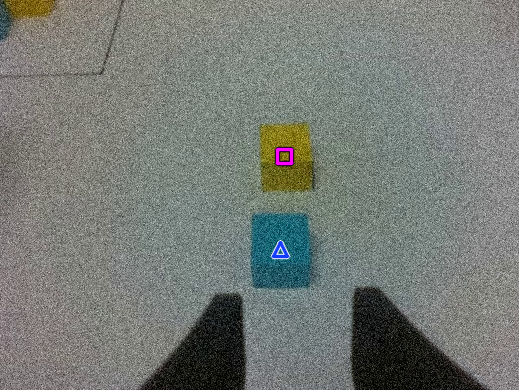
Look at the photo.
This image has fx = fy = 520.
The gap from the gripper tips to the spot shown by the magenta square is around 11.7 inches.
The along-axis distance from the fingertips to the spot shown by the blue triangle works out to 8.6 inches.
